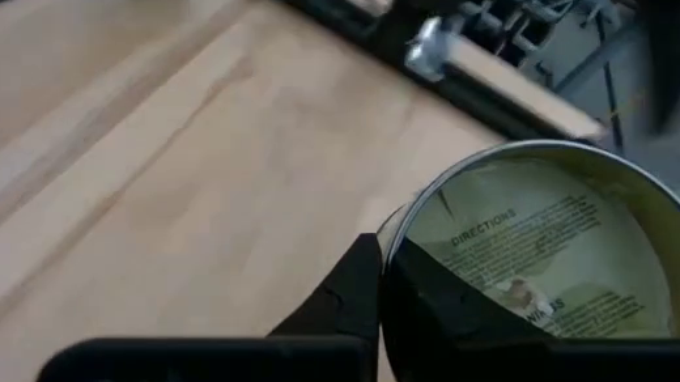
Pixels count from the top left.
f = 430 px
greater camera distance (point 301,22, point 131,194)	point 301,22
range to point 294,45	54.2 centimeters
measured depth of point 199,280	33.3 centimeters
